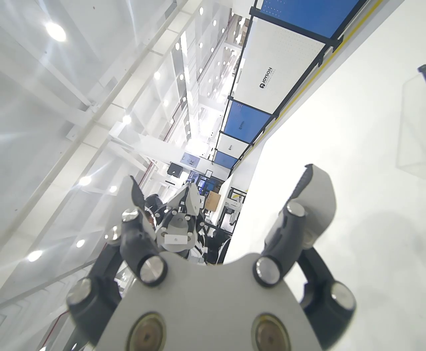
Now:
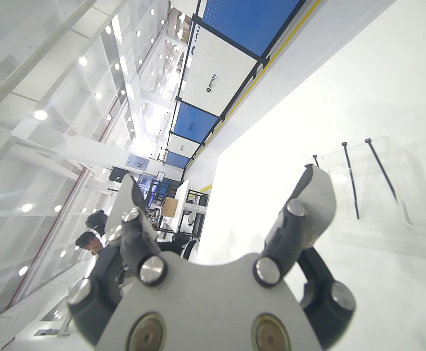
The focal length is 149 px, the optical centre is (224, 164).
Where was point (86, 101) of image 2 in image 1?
[157, 108]
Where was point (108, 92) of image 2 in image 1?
[173, 100]
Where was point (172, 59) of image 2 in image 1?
[229, 65]
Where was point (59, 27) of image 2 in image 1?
[143, 49]
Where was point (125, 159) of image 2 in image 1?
[180, 156]
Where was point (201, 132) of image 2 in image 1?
[251, 131]
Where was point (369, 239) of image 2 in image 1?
out of view
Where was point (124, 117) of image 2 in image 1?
[183, 121]
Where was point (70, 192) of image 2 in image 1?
[143, 180]
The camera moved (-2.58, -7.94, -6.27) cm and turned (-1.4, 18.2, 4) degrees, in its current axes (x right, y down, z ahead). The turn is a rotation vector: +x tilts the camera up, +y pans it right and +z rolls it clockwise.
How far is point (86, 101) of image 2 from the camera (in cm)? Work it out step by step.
Match in image 1: (157, 108)
Lens distortion: small
Corrected for the turn = (157, 108) rotated by (1.4, -18.2, -4) degrees = (81, 98)
Disparity in x = 81 - 86 = -5 px, too small to triangulate
Estimated depth ≈ 341.9 cm
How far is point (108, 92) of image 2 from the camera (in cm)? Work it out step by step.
Match in image 1: (173, 100)
Lens distortion: small
Corrected for the turn = (173, 100) rotated by (1.4, -18.2, -4) degrees = (104, 89)
Disparity in x = 104 - 108 = -4 px, too small to triangulate
Estimated depth ≈ 395.7 cm
